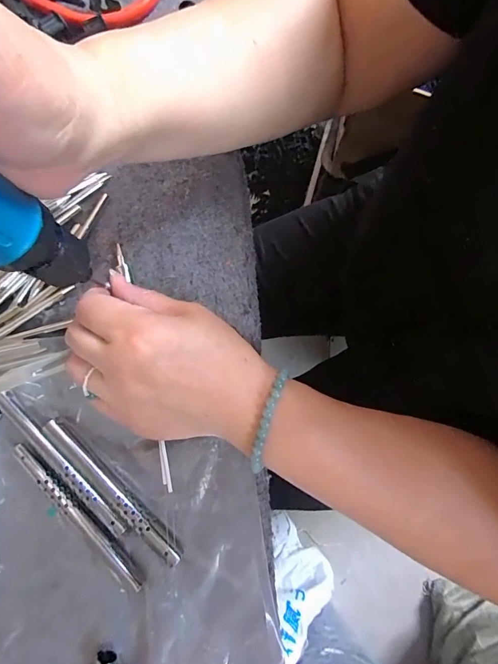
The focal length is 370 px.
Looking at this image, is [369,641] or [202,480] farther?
[369,641]

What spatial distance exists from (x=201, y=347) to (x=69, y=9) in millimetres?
291

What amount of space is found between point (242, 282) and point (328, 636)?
2.374 feet

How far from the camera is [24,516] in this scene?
230mm

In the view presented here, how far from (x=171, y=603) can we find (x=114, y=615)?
0.034m

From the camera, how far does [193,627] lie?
21.5 cm

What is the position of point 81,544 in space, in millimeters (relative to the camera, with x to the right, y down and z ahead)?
(-101, 127, 227)

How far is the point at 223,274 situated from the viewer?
25.1 cm

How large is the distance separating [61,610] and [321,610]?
66.5 centimetres

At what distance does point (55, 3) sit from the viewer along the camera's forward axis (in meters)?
0.276

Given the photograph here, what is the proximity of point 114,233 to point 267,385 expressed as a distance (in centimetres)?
15.2

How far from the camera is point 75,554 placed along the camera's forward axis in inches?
8.87

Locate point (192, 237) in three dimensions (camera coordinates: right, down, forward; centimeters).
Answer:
(-3.9, -6.5, 25.7)

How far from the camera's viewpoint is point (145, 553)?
0.225 meters

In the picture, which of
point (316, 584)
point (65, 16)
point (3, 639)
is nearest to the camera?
point (3, 639)

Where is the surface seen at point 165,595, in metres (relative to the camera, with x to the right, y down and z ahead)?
(-0.048, 0.151, 0.219)

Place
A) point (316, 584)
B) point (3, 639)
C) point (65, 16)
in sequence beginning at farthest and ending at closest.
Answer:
point (316, 584), point (65, 16), point (3, 639)

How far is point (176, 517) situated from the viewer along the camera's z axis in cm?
21.9

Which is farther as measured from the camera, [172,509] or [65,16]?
[65,16]

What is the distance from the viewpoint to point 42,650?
21.4 cm

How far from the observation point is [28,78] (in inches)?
3.81

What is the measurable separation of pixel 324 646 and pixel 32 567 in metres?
0.636

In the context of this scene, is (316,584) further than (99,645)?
Yes
